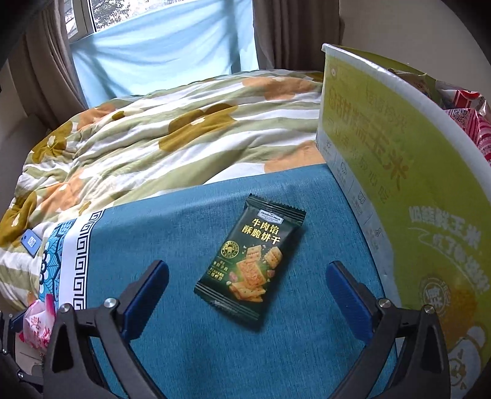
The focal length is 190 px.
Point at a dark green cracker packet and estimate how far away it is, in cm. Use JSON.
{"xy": [236, 281], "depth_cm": 12.6}
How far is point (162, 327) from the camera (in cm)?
11.5
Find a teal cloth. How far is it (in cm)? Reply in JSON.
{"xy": [195, 351], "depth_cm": 10.5}
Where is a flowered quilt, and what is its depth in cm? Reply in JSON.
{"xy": [246, 123], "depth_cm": 51.2}
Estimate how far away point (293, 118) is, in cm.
53.4
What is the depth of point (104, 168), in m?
0.515
